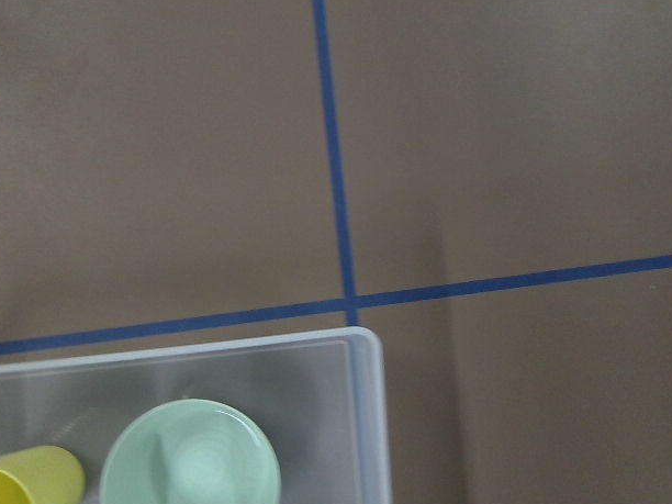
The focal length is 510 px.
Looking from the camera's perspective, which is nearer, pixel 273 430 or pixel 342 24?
pixel 273 430

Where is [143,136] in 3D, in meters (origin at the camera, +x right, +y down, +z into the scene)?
(-0.157, -0.094, 0.417)

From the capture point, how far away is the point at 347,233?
0.413 m

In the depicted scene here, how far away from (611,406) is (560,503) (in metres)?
0.085

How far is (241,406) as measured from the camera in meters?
0.399

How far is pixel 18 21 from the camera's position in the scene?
42.6cm

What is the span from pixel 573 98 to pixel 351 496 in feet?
1.211

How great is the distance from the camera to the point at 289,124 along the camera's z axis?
1.379ft

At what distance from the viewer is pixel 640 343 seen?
407mm

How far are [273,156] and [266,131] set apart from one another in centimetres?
2.2

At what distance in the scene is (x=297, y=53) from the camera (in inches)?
16.79

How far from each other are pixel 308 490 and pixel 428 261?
7.96 inches

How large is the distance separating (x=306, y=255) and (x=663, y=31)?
14.03 inches

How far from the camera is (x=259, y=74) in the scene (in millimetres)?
424

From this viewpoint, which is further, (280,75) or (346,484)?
(280,75)

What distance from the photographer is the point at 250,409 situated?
399mm

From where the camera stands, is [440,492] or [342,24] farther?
[342,24]

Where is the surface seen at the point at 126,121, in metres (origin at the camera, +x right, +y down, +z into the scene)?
(-0.171, -0.107, 0.419)

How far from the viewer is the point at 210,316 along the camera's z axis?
1.327 feet

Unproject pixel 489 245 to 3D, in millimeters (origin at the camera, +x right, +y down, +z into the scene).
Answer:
(124, -5, 413)

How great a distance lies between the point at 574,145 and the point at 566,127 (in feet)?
0.053
